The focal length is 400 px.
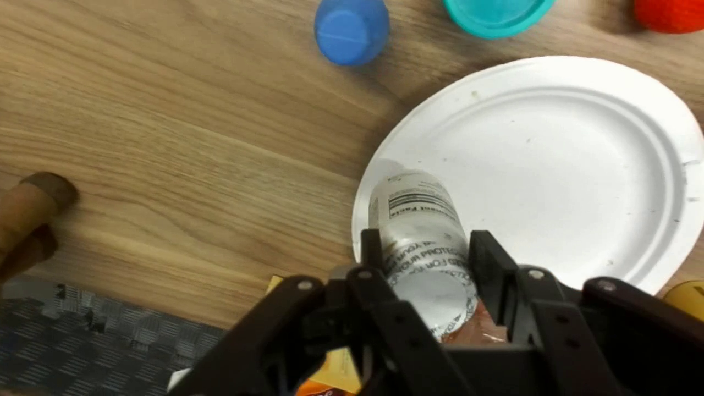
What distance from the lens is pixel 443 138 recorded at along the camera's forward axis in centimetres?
25.0

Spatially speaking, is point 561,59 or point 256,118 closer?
point 561,59

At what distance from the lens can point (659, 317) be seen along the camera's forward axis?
0.104 m

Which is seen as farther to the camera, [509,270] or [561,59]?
[561,59]

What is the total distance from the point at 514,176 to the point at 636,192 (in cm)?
8.0

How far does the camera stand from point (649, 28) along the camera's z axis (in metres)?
0.204

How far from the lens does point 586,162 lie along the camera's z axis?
0.257m

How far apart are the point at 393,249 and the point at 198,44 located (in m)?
0.172

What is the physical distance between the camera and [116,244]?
306 millimetres

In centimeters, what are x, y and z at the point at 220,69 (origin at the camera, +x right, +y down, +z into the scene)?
(-8.0, -7.9, 24.3)

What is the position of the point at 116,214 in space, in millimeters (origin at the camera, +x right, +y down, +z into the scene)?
(-172, 10, 294)

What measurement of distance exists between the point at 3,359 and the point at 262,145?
0.411 metres

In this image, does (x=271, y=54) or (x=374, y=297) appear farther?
(x=271, y=54)

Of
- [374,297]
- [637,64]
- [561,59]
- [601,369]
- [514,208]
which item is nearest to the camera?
[601,369]

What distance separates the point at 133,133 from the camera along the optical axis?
26.4 cm

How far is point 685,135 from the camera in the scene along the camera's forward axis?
22.7 centimetres

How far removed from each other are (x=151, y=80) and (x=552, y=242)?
28.7cm

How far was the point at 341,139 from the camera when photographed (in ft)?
0.852

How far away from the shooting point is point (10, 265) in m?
0.256

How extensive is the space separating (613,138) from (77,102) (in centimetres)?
33.5

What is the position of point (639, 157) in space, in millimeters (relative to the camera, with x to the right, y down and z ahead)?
(177, -27, 251)

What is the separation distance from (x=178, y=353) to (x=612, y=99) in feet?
1.799

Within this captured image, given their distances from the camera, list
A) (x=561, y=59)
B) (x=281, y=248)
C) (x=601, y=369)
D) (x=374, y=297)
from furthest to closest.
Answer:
(x=281, y=248), (x=561, y=59), (x=374, y=297), (x=601, y=369)
